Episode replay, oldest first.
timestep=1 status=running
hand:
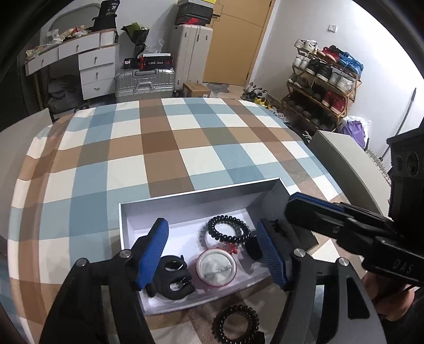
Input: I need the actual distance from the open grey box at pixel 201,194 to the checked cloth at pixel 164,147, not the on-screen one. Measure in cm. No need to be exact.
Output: 16 centimeters
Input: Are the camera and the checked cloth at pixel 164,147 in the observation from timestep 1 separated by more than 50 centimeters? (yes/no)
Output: no
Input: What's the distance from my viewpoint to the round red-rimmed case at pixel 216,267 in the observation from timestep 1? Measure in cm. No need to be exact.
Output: 15 centimeters
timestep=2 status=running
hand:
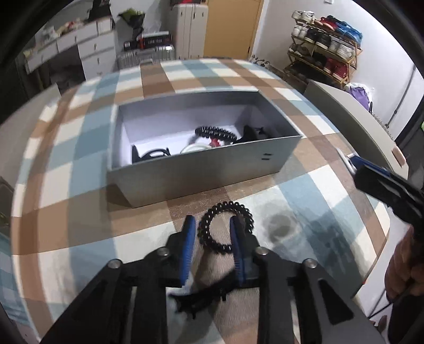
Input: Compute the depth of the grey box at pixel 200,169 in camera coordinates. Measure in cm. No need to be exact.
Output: 14 centimeters
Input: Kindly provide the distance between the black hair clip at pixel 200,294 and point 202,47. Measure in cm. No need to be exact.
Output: 174 centimeters
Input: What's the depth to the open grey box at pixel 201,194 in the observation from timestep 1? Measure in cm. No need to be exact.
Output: 16 centimeters
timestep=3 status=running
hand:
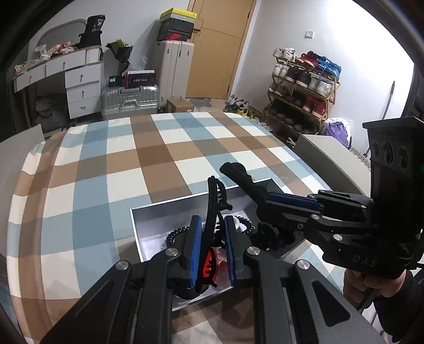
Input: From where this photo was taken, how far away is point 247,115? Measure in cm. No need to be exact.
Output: 159 centimeters
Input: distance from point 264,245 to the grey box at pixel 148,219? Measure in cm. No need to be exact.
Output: 12 centimeters
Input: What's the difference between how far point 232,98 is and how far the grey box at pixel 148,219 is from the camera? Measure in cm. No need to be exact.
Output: 185 centimeters
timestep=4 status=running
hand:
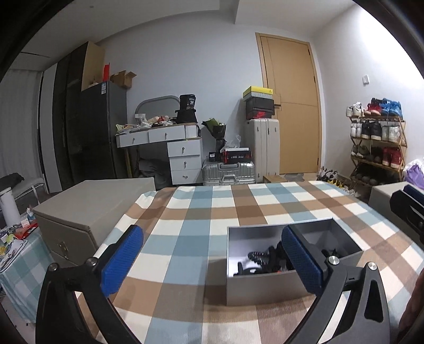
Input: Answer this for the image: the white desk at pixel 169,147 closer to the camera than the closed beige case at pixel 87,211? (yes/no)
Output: no
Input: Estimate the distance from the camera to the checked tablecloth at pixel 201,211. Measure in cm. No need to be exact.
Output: 42 centimeters
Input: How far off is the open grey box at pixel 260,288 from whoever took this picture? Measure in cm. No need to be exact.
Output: 14 centimeters
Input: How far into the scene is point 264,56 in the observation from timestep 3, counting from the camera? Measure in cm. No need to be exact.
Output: 159 centimeters
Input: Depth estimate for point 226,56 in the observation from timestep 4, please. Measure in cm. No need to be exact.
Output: 171 centimeters
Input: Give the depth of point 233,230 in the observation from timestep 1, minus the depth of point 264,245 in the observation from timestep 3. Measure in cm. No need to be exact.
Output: 5 centimeters
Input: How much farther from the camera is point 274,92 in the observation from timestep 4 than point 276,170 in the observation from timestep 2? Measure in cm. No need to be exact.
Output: 166 centimeters
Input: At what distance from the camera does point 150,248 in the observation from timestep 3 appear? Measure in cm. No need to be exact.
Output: 17 centimeters
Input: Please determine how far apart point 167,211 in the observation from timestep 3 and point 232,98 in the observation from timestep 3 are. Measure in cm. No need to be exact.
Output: 220 centimeters
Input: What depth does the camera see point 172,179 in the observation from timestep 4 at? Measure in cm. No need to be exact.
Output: 174 centimeters
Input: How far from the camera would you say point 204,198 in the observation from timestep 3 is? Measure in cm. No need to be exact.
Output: 18 centimeters
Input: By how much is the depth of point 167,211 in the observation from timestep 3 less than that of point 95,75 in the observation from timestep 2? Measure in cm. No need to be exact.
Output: 80 centimeters
